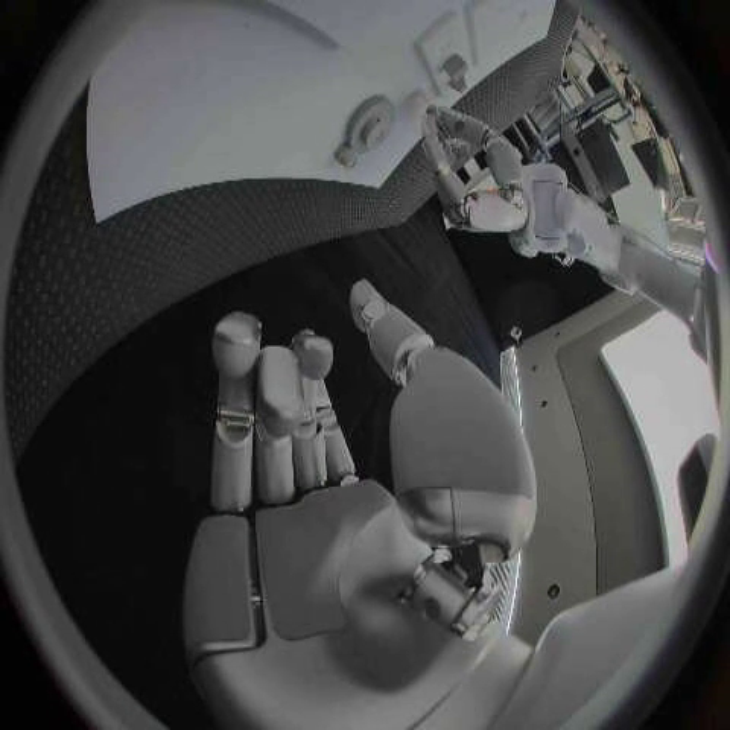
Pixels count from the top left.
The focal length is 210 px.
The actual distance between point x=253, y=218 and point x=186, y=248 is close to 7.9 cm.
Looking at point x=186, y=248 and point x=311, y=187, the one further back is point x=311, y=187.
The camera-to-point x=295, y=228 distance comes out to 27.6 cm.
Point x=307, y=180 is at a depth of 20.5 cm.
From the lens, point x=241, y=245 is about 21.1 cm away.
